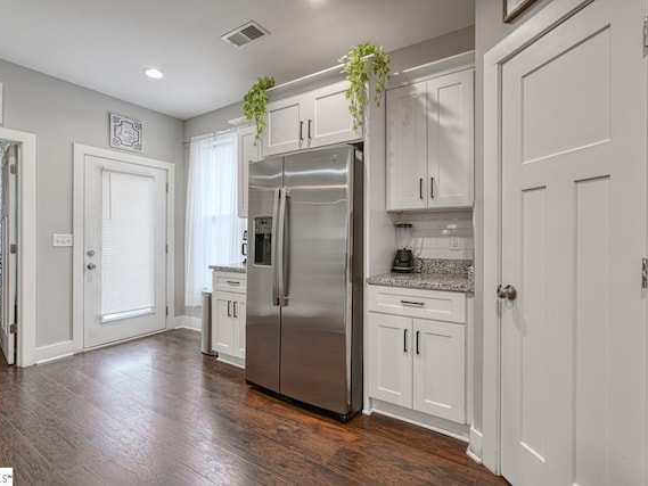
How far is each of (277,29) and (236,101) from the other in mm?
1597

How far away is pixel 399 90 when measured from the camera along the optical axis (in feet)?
8.33

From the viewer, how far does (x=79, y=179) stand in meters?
3.59

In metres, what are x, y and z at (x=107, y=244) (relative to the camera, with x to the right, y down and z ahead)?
(-2.43, 0.01, 3.86)

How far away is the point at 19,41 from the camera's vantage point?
2761 millimetres

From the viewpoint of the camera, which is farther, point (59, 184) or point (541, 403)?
point (59, 184)

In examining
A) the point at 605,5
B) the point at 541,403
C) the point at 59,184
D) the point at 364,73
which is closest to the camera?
the point at 605,5

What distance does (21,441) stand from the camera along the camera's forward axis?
78.7 inches

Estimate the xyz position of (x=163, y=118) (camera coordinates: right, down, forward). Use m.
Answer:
(-2.07, -1.60, 4.43)

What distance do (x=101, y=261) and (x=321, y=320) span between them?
284 cm

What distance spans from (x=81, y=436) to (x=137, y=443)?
1.21 ft

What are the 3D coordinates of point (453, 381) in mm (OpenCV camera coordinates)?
(780, 836, 2085)

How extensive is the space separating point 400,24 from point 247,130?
1.60 metres

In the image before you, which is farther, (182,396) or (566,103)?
(182,396)

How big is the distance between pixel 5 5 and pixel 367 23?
2.49m

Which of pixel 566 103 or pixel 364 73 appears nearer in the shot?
pixel 566 103

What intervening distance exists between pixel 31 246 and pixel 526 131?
407 cm

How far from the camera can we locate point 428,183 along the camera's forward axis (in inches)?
96.8

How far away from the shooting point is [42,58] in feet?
9.95

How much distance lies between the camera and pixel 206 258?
423 cm

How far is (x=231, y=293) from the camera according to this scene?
3.26 m

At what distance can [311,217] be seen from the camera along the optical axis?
96.8 inches

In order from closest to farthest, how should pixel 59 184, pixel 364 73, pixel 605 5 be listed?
pixel 605 5 → pixel 364 73 → pixel 59 184
